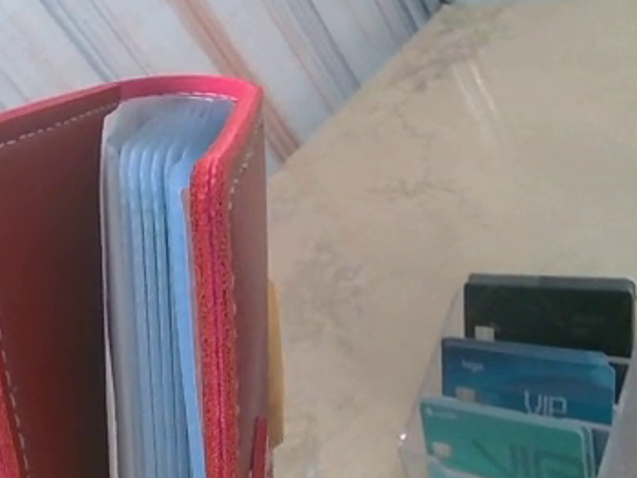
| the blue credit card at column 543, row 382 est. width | 3.4cm |
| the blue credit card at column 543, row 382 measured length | 8.6cm |
